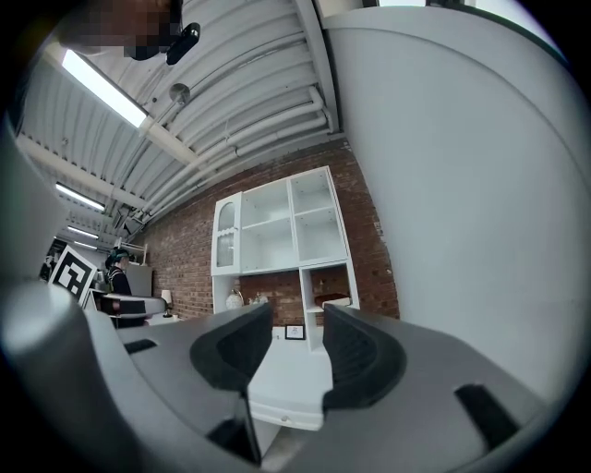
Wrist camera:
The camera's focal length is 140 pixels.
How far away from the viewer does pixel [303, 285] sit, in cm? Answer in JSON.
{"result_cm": 76.4}
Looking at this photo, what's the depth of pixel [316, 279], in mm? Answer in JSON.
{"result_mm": 1043}
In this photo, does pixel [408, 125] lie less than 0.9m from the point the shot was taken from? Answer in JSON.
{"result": true}
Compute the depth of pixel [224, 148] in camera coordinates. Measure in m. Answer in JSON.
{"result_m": 1.225}
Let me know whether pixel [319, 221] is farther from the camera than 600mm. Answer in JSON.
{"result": true}
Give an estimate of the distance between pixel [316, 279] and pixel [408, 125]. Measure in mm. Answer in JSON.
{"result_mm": 1069}
